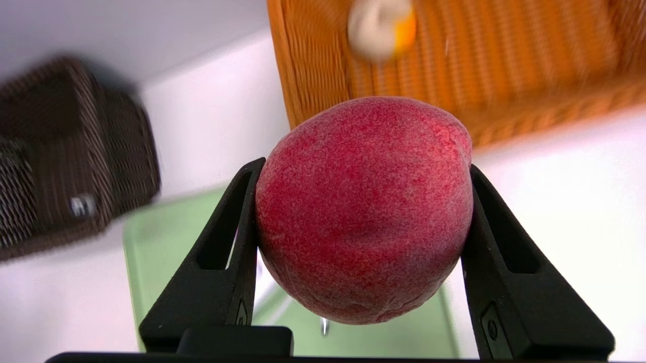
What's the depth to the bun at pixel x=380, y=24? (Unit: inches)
around 11.1 inches

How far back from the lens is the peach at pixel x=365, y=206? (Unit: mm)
around 83 millimetres

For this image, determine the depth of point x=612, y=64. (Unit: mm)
around 260 millimetres

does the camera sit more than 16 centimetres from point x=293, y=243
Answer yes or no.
no

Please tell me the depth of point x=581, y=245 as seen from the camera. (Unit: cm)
around 27.1 centimetres

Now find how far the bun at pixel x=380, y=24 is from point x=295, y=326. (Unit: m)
around 0.310 metres

